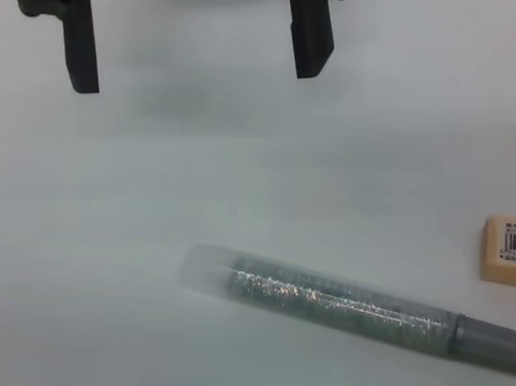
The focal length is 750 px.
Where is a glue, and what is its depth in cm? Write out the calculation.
Location: (359, 311)
Edge pixels: (362, 335), (375, 290)
Size in pixels = sqrt((375 - 362)^2 + (335 - 290)^2) = 47 px
Actual size ≈ 1.6 cm
Depth = focal length * actual size / size in pixels = 750 * 1.6 / 47 = 25.5 cm
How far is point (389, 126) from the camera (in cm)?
31.8
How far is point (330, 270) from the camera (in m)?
0.28
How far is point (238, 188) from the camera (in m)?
0.30
